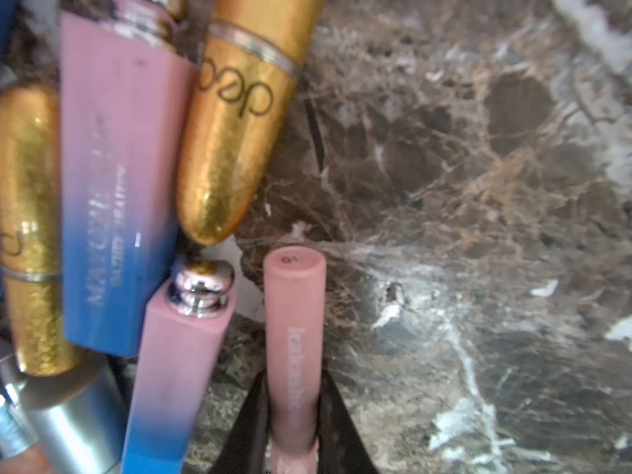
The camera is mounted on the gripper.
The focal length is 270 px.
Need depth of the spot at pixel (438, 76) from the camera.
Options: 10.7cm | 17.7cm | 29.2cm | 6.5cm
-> 6.5cm
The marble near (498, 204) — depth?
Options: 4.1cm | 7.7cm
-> 7.7cm
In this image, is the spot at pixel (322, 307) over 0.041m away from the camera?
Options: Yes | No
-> Yes
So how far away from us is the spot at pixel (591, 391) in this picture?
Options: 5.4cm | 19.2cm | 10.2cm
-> 10.2cm
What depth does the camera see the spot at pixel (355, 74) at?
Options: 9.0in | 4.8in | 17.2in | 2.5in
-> 2.5in
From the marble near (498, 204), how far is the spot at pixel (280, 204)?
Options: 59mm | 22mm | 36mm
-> 59mm
